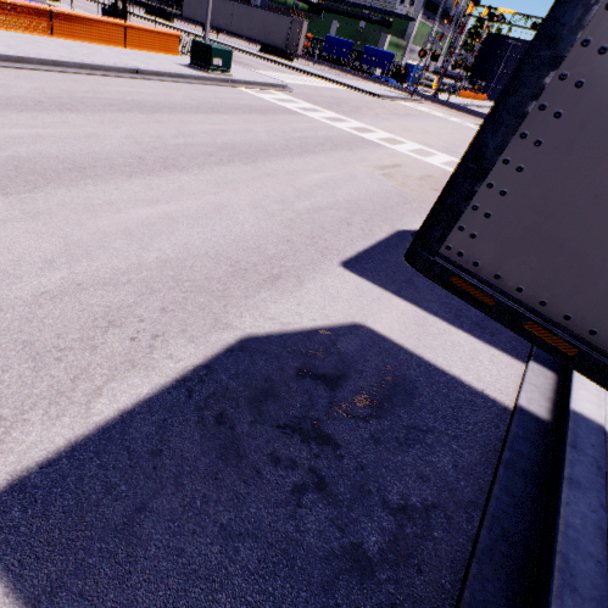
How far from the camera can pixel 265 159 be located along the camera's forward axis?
381 inches

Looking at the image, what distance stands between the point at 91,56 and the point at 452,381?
16.5 m

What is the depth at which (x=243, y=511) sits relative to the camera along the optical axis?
8.72 ft

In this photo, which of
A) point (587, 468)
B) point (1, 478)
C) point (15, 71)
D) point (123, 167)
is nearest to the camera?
point (1, 478)

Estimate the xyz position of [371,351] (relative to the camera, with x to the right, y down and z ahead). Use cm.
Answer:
(75, 54, 450)

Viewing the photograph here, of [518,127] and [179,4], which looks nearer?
[518,127]

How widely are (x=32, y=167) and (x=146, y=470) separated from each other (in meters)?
5.74

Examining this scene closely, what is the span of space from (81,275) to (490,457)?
455 cm

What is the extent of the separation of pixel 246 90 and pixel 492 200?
18.8m

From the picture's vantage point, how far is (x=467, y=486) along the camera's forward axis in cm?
336

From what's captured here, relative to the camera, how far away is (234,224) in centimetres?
623

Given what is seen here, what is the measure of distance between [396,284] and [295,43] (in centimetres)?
3980

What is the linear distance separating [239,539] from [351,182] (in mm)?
8881

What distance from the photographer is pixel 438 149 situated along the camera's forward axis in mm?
17622

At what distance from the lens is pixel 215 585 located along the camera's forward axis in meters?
2.27

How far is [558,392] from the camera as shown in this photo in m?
4.71

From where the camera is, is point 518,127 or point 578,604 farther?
point 578,604

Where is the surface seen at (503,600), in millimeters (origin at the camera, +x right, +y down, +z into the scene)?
(1291, 1928, 2624)

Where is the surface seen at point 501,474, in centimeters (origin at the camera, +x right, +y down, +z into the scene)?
(169, 147, 348)

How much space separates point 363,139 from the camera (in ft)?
49.7

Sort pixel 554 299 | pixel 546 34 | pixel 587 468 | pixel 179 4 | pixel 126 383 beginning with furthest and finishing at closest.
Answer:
1. pixel 179 4
2. pixel 587 468
3. pixel 126 383
4. pixel 554 299
5. pixel 546 34

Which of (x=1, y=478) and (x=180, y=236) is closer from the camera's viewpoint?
(x=1, y=478)

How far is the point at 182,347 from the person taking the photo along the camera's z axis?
12.2 feet
